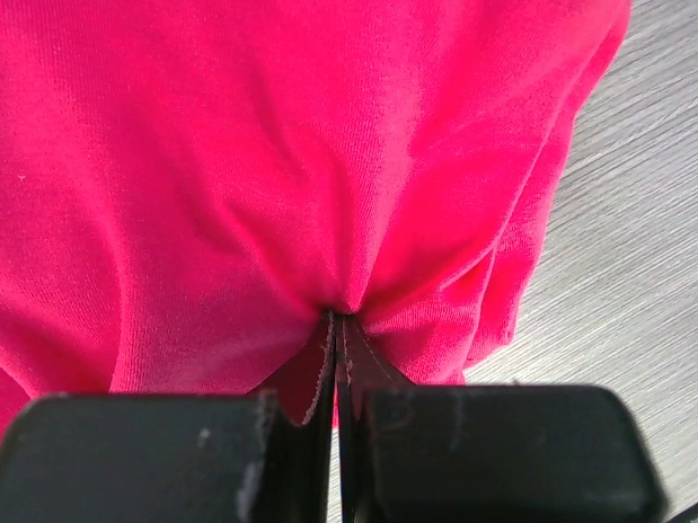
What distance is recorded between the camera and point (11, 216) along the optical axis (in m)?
0.115

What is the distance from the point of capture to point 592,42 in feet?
0.389

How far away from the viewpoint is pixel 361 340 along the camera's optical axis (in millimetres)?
114

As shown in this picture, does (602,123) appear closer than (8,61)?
No

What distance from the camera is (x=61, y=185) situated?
0.376 ft

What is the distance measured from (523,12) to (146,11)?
0.094 metres

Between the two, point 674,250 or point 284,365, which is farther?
point 674,250

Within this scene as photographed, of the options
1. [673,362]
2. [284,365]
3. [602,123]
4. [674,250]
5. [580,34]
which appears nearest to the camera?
[284,365]

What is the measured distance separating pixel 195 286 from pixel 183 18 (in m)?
0.069

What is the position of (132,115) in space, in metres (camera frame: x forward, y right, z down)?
(0.111, -0.054, -0.037)

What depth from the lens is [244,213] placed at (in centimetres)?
12.3

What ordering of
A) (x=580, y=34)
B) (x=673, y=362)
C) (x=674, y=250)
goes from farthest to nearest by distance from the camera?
(x=673, y=362)
(x=674, y=250)
(x=580, y=34)

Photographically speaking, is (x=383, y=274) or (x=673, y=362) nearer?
(x=383, y=274)

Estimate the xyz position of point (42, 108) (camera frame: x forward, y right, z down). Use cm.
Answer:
(10.7, -7.5, -3.7)

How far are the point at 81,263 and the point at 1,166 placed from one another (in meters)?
0.030

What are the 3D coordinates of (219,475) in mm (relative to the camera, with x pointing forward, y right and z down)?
(30, -9, 15)

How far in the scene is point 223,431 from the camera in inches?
1.27

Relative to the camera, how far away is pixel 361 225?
12.5 cm

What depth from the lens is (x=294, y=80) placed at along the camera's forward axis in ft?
0.378

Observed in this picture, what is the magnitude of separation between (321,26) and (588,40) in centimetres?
7.1

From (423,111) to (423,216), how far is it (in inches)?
1.17

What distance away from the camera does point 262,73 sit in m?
0.114
